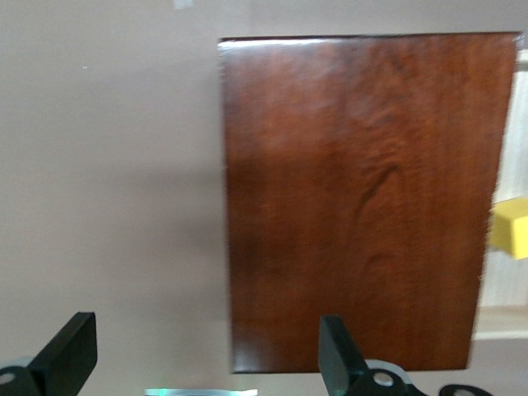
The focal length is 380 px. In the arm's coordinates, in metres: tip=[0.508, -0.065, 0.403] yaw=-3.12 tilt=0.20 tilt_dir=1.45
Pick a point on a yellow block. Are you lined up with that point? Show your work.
Yellow block: pixel (517, 217)
Where the gripper would land: (226, 191)
Error right in the image ~ 0.318 m
Error up in the image ~ -0.056 m
Image right, in the arm's axes = (cos(yaw), sin(yaw)) = (cos(-3.12), sin(-3.12)) = (-1.000, -0.022)
Image up, in the arm's axes = (-sin(yaw), cos(yaw)) = (0.022, -1.000)
Move = error right * image right + error up * image up = 0.318 * (-1.000, -0.022) + (-0.056) * (0.022, -1.000) = (-0.319, 0.049) m
Goal = tip + move = (0.508, -0.065) + (-0.319, 0.049) = (0.189, -0.016) m
Length of the move = sqrt((-0.319)**2 + 0.049**2) = 0.323 m
Lined up (within 0.02 m)? 0.323 >= 0.02, so no
